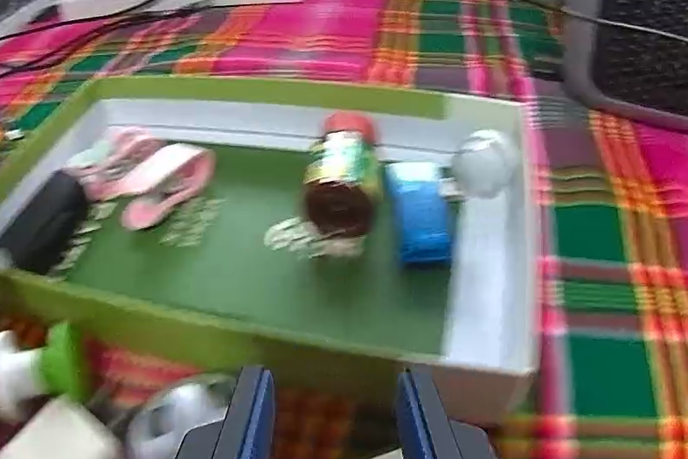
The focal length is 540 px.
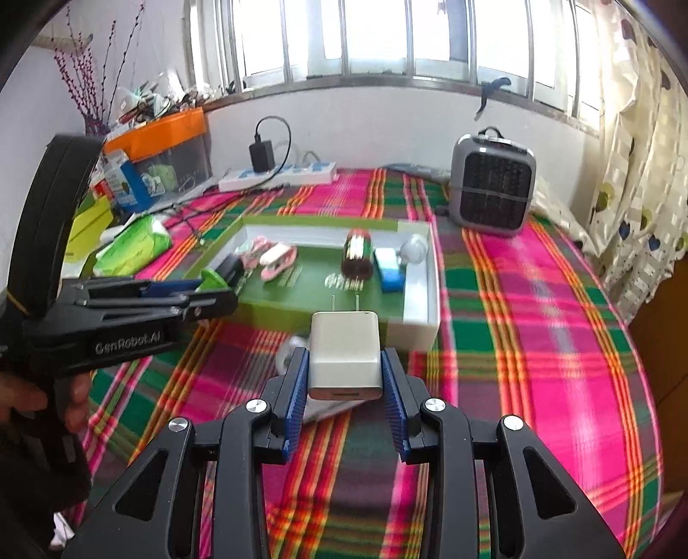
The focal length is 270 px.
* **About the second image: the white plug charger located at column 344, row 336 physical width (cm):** 3
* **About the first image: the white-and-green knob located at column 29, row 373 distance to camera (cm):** 16
